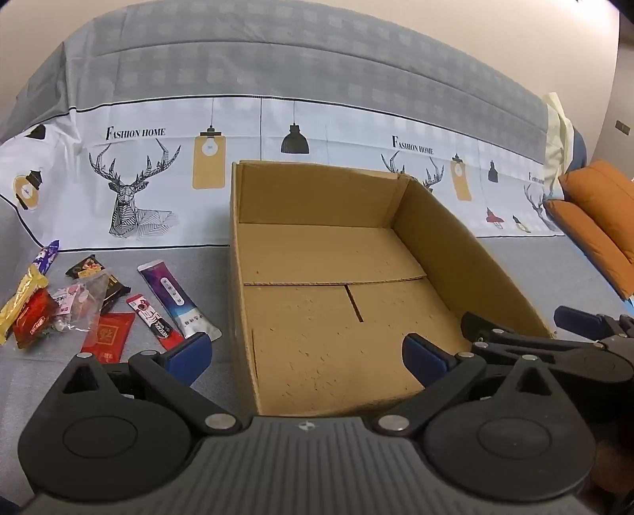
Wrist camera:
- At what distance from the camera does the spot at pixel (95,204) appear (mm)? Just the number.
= 428
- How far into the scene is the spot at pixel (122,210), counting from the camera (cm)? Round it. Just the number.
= 44
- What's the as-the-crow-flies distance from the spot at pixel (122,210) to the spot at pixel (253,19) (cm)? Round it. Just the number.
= 47
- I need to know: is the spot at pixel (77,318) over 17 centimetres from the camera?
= yep
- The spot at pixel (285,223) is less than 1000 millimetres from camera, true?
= yep
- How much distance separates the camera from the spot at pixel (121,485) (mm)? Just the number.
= 34
